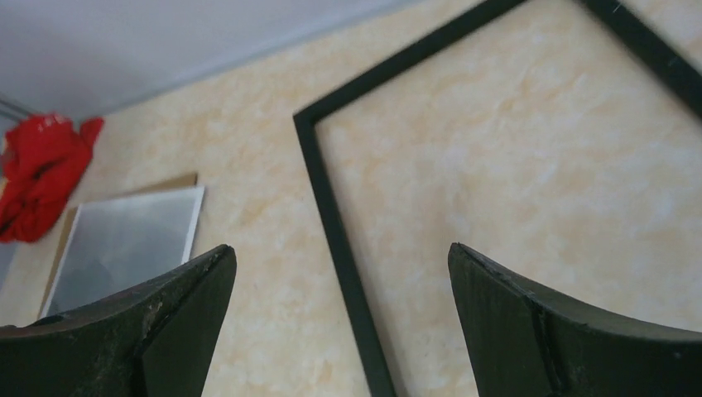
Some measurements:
> Check whether the distance from the camera to pixel 96,174 exceeds 200 cm.
no
> pixel 385,77 further from lens than pixel 331,315
yes
> Estimate the camera's range to pixel 516,127.
33.6 cm
> Pixel 424,258 to pixel 385,77, how far?
21.7 cm
> For this image, determine the depth of pixel 284,117.
47.6 cm
